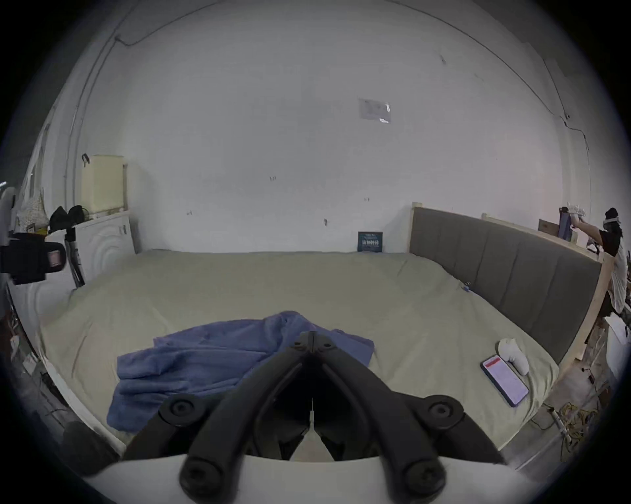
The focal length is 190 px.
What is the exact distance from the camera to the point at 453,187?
113.0 centimetres

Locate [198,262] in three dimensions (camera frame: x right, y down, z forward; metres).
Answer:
(-0.670, 0.057, 0.941)

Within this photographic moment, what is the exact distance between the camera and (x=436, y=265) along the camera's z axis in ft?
2.623

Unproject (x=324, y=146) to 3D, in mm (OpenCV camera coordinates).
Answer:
(58, -662, 1047)

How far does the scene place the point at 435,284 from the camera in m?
0.640

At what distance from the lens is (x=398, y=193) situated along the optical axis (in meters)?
1.144

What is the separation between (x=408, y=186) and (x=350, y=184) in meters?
0.410

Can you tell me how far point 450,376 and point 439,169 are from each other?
4.425 ft

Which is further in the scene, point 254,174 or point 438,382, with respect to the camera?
point 254,174

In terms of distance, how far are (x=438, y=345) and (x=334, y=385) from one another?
47.2 centimetres

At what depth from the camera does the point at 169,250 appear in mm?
1180

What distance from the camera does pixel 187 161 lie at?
1.015 meters

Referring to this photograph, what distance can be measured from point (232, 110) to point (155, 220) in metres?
1.016

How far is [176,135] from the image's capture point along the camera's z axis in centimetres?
94.3

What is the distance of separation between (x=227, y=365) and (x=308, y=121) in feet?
4.154

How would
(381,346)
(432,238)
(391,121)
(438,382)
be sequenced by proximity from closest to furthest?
(438,382), (381,346), (432,238), (391,121)

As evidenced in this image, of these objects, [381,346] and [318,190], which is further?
[318,190]

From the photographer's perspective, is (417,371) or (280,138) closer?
(417,371)

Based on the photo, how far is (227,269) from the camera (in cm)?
86.5

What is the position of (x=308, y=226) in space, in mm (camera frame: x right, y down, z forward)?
(-44, -165, 1191)

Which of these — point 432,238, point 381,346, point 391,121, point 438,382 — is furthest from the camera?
point 391,121

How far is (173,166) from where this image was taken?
1013 mm

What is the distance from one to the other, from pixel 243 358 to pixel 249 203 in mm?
1004
